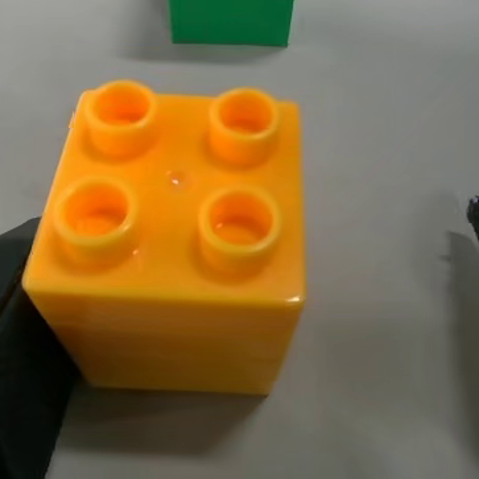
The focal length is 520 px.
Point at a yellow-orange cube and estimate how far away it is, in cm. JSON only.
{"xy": [169, 251], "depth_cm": 6.3}
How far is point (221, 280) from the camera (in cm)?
6.1
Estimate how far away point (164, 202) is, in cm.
6.7
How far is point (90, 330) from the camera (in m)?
0.066
